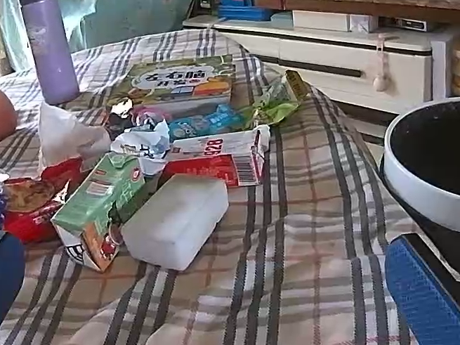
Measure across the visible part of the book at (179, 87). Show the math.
Real size ~ 16.0 cm
Opposite edges: (111, 94), (232, 82)
Size in the image = sqrt((232 - 111)**2 + (94 - 82)**2) = 122 px
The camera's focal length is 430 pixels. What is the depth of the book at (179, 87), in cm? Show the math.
Distance = focal length * real size / size in the image = 430 * 16.0 / 122 = 56.4 cm
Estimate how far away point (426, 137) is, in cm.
39.3
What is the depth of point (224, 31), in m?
1.80
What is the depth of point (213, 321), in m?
0.24
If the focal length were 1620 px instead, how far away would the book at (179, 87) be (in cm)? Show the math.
Distance = focal length * real size / size in the image = 1620 * 16.0 / 122 = 212.5 cm
